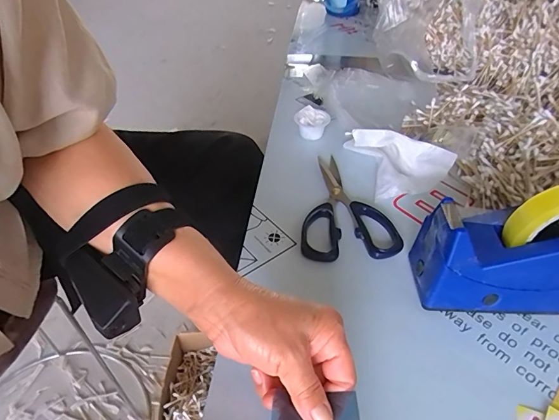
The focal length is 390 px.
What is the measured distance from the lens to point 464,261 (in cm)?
33.1

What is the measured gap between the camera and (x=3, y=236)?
321 millimetres

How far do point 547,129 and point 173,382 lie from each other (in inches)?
28.84

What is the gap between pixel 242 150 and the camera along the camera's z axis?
0.53m

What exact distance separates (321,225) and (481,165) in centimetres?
22.5

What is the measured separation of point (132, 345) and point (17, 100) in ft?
2.28

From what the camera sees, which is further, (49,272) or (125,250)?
(49,272)

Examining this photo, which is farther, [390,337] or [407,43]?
[407,43]

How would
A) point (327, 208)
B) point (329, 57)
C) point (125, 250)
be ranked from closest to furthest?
point (125, 250), point (327, 208), point (329, 57)

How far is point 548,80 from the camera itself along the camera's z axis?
1.997 ft

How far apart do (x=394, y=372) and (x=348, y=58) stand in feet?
2.81

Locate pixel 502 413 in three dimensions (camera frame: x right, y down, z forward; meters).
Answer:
(0.177, 0.161, 0.305)

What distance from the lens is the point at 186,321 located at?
33.92 inches

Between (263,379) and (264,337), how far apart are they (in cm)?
5.6

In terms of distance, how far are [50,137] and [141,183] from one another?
0.07 metres

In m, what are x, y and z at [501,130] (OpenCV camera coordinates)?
(0.295, -0.106, 0.512)

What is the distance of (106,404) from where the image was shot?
2.412ft

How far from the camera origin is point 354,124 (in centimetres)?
61.8

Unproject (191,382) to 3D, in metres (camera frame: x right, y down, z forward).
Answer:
(-0.168, 0.329, 0.733)

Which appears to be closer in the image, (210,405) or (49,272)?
(210,405)

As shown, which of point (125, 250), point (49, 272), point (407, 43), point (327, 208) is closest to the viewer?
point (125, 250)

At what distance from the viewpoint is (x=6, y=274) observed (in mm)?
320

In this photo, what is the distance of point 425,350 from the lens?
0.35m
